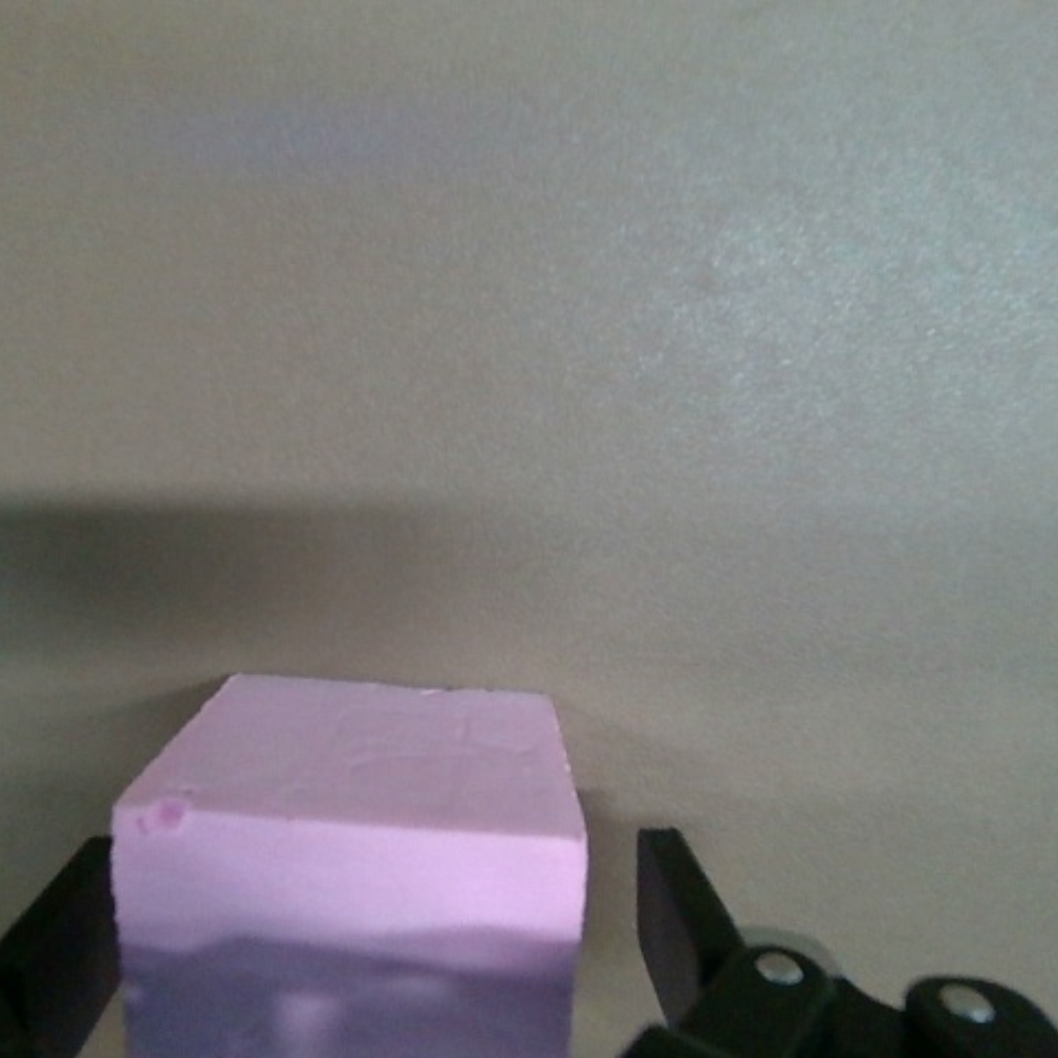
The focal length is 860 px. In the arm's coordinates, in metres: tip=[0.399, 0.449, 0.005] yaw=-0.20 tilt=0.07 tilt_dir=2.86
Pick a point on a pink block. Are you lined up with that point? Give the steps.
Pink block: at (349, 860)
Spot straight below the gripper: (389, 843)
Offset right in the image ≈ 0.002 m
Offset up in the image ≈ 0.023 m
Image right, in the arm's axes = (cos(yaw), sin(yaw)) = (cos(-0.20), sin(-0.20)) = (0.980, -0.199)
Image up, in the arm's axes = (-sin(yaw), cos(yaw)) = (0.199, 0.980)
Move = offset right · image right + offset up · image up = 0.002 · (0.980, -0.199) + 0.023 · (0.199, 0.980) = (0.007, 0.022) m
Goal = tip + move = (0.399, 0.449) + (0.007, 0.022) = (0.406, 0.471) m
Length of the move = √(0.007² + 0.022²) = 0.023 m
Lined up (within 0.02 m)? 0.023 ≥ 0.02, so no
